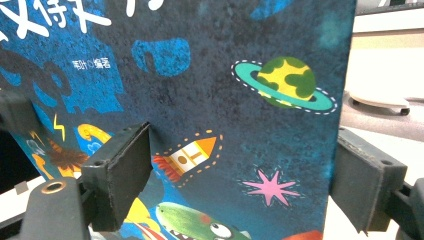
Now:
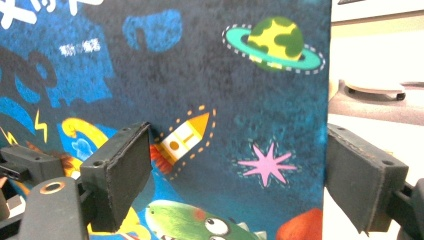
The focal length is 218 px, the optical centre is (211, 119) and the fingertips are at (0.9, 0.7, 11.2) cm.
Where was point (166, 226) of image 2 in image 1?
[174, 223]
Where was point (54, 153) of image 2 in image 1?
[72, 151]
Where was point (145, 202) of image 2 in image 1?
[155, 202]
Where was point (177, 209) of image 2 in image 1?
[184, 212]
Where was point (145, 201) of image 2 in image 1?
[155, 201]
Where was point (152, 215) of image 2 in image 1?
[161, 213]
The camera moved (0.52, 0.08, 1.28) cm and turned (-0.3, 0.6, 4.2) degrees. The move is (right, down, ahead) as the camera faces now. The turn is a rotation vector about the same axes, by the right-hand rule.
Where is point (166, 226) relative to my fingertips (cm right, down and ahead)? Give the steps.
Match in image 1: (174, 223)
Lens distortion: small
Corrected for the turn = (174, 223) rotated by (0.3, -0.6, -4.2) degrees = (179, 224)
Disparity in x = 179 − 166 = 13 px
Pixels from centre = 179 − 211 = -32 px
Depth = (focal length × move right − pixels from centre × move ahead) / disparity = (218 × 0.52 − (-32) × 1.28) / 13 = (113.36 − (-40.96)) / 13 = 154.32 / 13 = 11.9 cm
Right of the camera = (x − centre x) × depth / focal length = (166 − 211) × 11.9 / 218 = -2.5 cm
Down from the camera = (y − centre y) × depth / focal length = (226 − 119) × 11.9 / 218 = 5.8 cm
From the fingertips = (right, down, depth) − fingertips = (-2.5, 5.8, 11.9) − (0.9, 0.7, 11.2) = (-3.4, 5.1, 0.7) cm
Would closing now pinch that exact spot? no
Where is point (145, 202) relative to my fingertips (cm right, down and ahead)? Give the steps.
Match in image 1: (155, 202)
Lens distortion: small
Corrected for the turn = (155, 202) rotated by (0.3, -0.6, -4.2) degrees = (159, 205)
Disparity in x = 159 − 145 = 14 px
Pixels from centre = 159 − 211 = -52 px
Depth = (focal length × move right − pixels from centre × move ahead) / disparity = (218 × 0.52 − (-52) × 1.28) / 14 = (113.36 − (-66.56)) / 14 = 179.92 / 14 = 12.9 cm
Right of the camera = (x − centre x) × depth / focal length = (145 − 211) × 12.9 / 218 = -3.9 cm
Down from the camera = (y − centre y) × depth / focal length = (202 − 119) × 12.9 / 218 = 4.9 cm
From the fingertips = (right, down, depth) − fingertips = (-3.9, 4.9, 12.9) − (0.9, 0.7, 11.2) = (-4.8, 4.2, 1.7) cm
Would closing now pinch that exact spot? no
